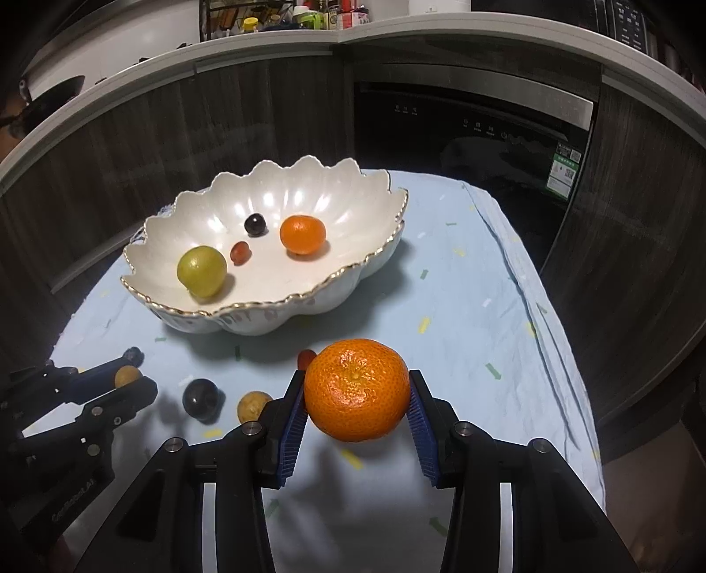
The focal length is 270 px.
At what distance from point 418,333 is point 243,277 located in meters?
0.172

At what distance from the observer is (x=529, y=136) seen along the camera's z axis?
0.303 m

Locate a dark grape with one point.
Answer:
[255,223]

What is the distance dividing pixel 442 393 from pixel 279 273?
0.179 m

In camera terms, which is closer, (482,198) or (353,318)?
(353,318)

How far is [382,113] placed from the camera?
0.534 metres

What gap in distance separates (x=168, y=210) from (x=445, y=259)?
18.12 inches

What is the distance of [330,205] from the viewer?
12.24 inches

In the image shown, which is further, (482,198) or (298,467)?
(482,198)

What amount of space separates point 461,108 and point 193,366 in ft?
1.816

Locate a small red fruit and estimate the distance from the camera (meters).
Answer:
(240,252), 0.256 meters

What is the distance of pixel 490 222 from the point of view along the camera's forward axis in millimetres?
306

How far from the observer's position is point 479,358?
182 mm

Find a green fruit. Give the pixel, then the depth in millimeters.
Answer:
(201, 270), 202 millimeters

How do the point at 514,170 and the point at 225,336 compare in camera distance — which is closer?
the point at 225,336

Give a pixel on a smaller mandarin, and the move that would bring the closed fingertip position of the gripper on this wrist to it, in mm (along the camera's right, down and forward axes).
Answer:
(302, 234), offset (-51, -102, 115)

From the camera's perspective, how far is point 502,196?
412mm

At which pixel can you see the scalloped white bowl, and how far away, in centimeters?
(388, 244), 18.1 centimeters

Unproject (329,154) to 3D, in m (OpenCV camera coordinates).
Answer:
(-0.079, -0.437, 0.704)

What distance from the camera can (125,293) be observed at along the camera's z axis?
244 millimetres

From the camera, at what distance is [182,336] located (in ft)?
0.677

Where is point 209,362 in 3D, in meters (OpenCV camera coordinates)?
(-0.115, 0.045, 0.189)
